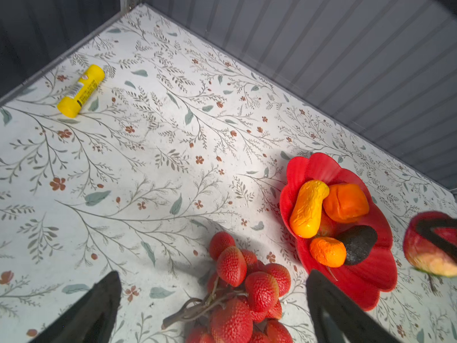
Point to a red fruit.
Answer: 428,249
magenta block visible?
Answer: No
